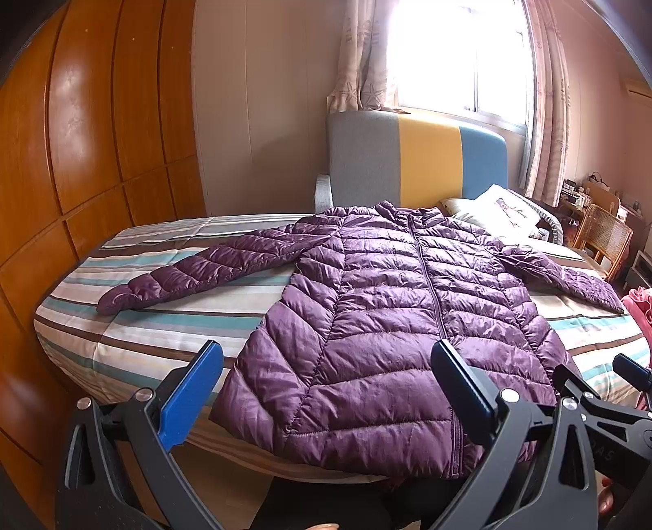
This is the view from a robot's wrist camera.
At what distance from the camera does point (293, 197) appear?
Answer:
60.9 in
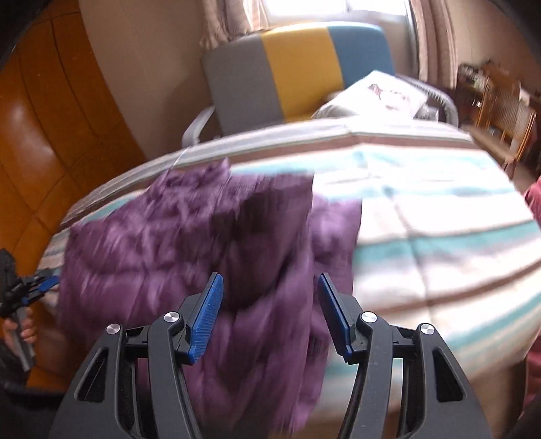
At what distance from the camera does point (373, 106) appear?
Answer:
23.2 in
